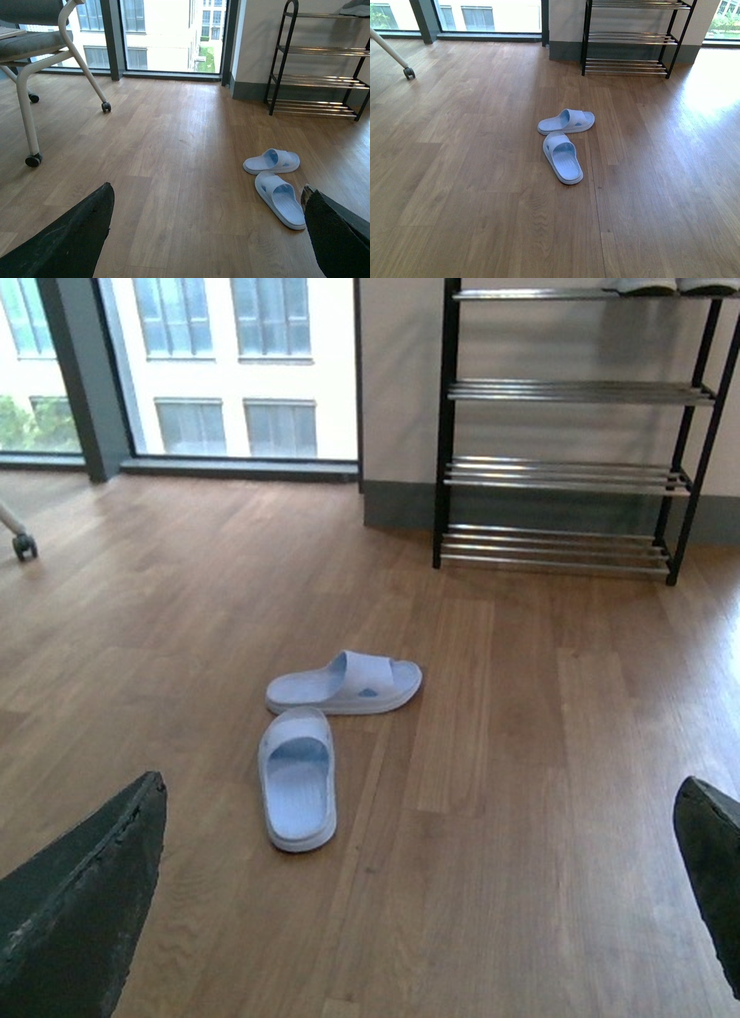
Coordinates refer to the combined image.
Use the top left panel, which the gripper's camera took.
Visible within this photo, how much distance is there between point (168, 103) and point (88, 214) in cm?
138.6

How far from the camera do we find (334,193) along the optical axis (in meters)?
0.784

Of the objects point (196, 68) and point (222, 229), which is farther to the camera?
point (196, 68)

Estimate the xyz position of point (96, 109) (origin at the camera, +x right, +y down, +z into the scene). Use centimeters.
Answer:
(-51.8, -19.3, 134.5)

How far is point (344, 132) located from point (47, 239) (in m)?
1.390

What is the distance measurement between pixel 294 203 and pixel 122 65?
1.675 m

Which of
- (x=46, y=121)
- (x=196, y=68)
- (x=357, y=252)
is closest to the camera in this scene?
(x=357, y=252)

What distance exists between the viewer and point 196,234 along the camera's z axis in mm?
646

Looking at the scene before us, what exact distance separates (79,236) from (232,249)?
24.30 inches

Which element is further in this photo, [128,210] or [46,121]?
[46,121]

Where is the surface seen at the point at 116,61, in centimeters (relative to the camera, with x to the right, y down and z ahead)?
(-53.4, -62.8, 179.7)

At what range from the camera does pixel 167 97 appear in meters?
1.526

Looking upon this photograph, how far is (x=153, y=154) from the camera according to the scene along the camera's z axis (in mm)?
961

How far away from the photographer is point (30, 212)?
70.1 centimetres

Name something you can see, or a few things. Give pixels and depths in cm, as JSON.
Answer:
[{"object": "chair", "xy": [35, 47], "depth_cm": 86.9}]

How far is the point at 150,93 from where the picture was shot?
1566 mm

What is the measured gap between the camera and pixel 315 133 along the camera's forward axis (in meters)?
1.142

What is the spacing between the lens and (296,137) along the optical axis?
1.111 metres
